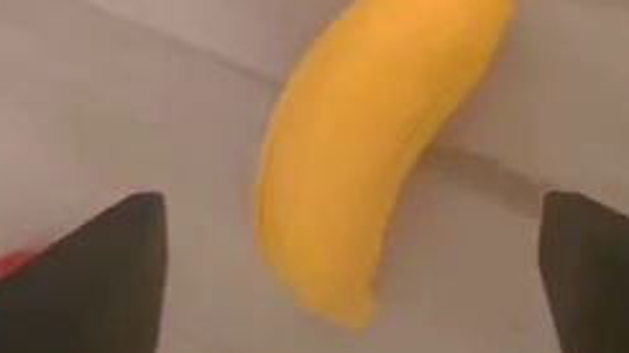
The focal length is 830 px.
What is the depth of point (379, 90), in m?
0.186
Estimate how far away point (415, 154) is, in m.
0.199
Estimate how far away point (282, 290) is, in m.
0.226
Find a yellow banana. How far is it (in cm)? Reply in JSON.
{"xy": [392, 62], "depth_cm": 18.6}
